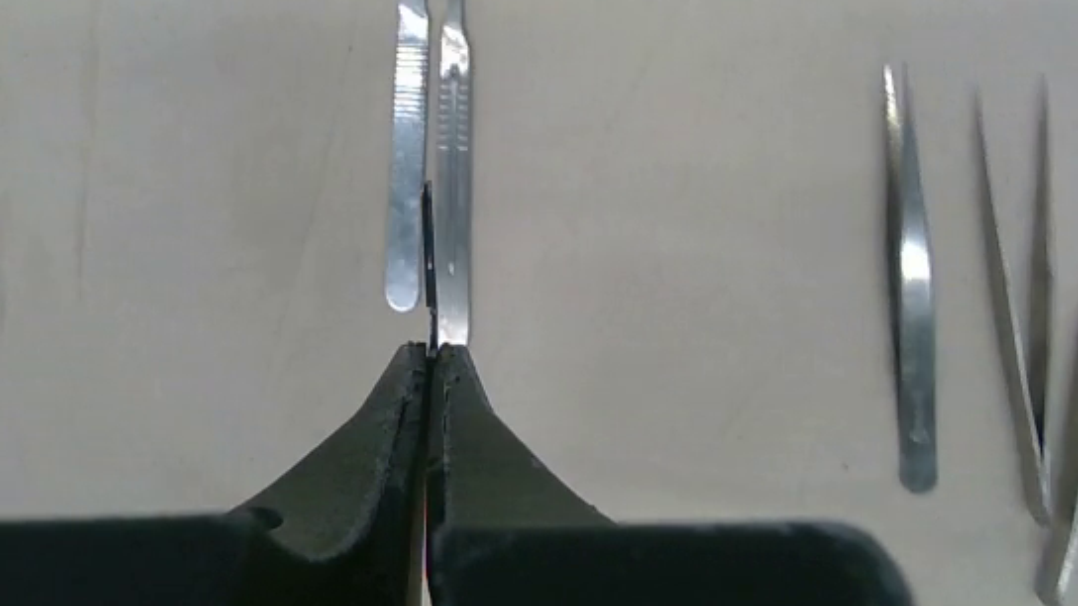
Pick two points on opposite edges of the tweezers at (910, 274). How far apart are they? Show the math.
True size ≈ 13.2 cm
Endpoints: (899, 63), (922, 492)
Size in the image = √((922 − 899)² + (492 − 63)²) = 430 px
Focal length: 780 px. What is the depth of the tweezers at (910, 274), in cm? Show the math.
Depth = focal length × true size / size in the image = 780 × 13.2 / 430 = 23.9 cm
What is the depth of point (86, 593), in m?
0.03
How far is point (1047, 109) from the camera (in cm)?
21.6
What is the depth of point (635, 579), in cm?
3.2
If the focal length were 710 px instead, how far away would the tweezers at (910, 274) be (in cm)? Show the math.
Depth = focal length × true size / size in the image = 710 × 13.2 / 430 = 21.8 cm
